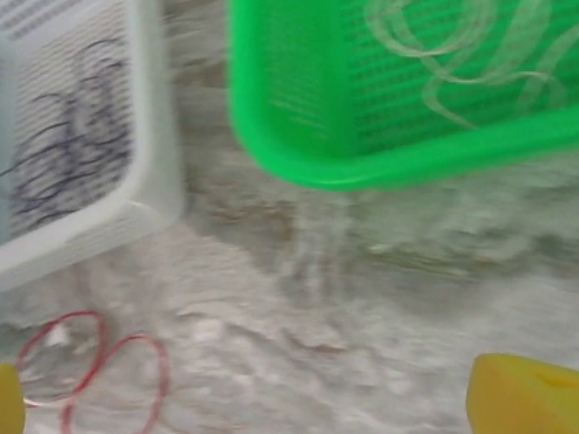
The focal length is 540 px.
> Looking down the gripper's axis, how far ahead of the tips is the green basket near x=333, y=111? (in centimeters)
Around 27.2 centimeters
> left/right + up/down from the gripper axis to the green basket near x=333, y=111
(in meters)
0.063 meters right and 0.038 meters down
